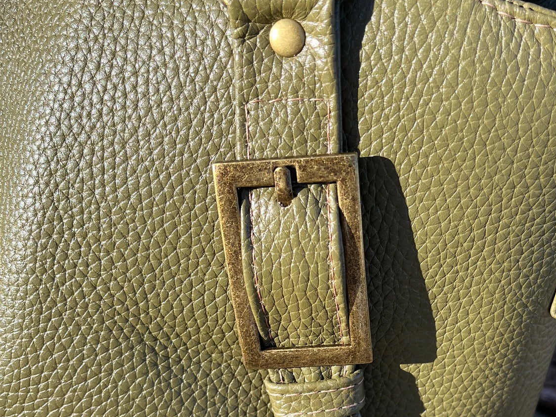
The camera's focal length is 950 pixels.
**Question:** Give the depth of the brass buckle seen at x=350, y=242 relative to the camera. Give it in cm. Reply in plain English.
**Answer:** Roughly 27.6 centimetres.

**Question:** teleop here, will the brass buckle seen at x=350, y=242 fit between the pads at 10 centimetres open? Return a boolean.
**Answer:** True

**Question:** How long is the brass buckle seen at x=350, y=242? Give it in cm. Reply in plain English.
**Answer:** Somewhere around 6.1 centimetres.

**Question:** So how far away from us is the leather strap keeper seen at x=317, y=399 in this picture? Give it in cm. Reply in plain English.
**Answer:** I'd say 29.1 centimetres.

